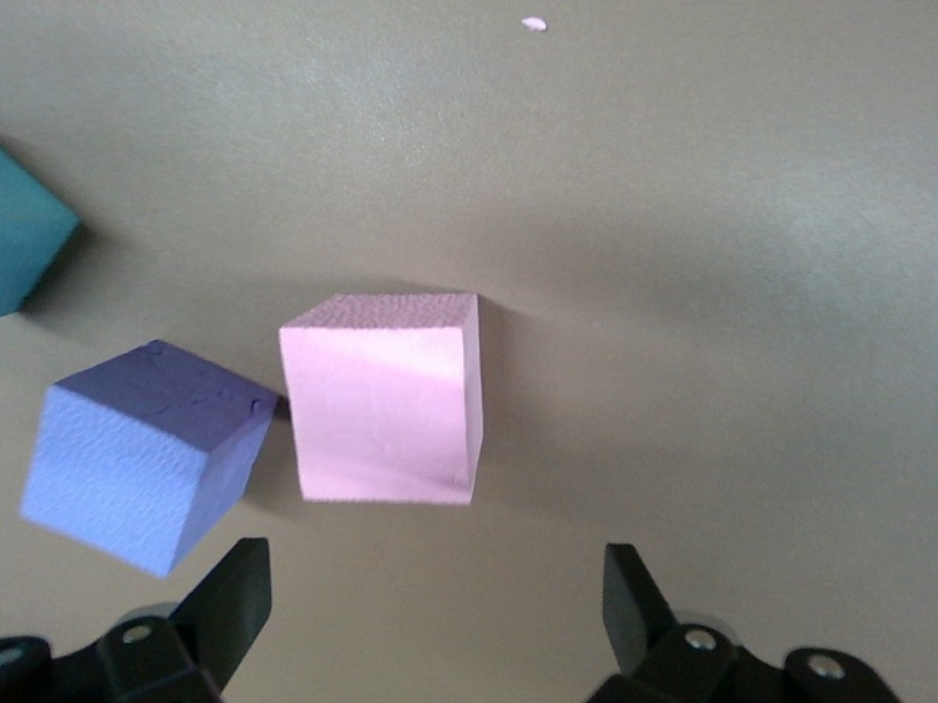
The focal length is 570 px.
For the next grasp on the pink cube near (384, 396), shift left or shift right? Tell me briefly.
Easy: left.

How should the TCP move, along its own three axes, to reach the bluish-purple cube near (147, 454)? Round it. Tell me briefly.
4 inches to the left, 1 inch up and 1 inch forward in the hand's frame.

The pink cube near (384, 396) relative to the end effector axis, up/down, as seen from the wrist camera? Round it. Tell me briefly.
About 2 inches up.

Would the hand remain short of the pink cube near (384, 396) following a 1.6 inches forward move along its axis? Reply YES or NO.
NO

